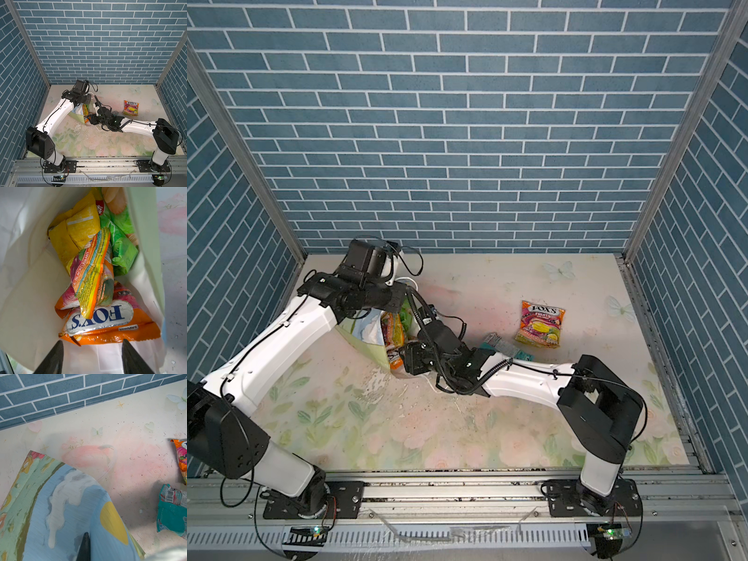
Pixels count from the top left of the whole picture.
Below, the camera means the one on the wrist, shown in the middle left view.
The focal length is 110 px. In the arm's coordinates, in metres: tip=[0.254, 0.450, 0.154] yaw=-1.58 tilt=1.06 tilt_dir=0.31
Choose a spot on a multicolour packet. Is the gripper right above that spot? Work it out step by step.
Multicolour packet: at (90, 277)
Going straight down, the gripper lands at: (104, 345)
Gap right in the picture: about 0.003 m
Gap up in the picture: about 0.064 m
Picture right, in the arm's axes = (cos(yaw), sin(yaw)) = (cos(-1.58), sin(-1.58)) = (-0.009, -1.000)
Picture up, in the arm's axes = (-sin(yaw), cos(yaw)) = (1.000, -0.009)
Move = gap right * picture right + gap up * picture up = 0.003 * (-0.009, -1.000) + 0.064 * (1.000, -0.009) = (0.064, -0.004) m
Goal = tip + move = (0.254, 0.450) + (0.064, -0.004) = (0.318, 0.446) m
Length of the move = sqrt(0.064^2 + (-0.004)^2) = 0.064 m
Lined up (within 0.02 m)? 0.064 >= 0.02, so no
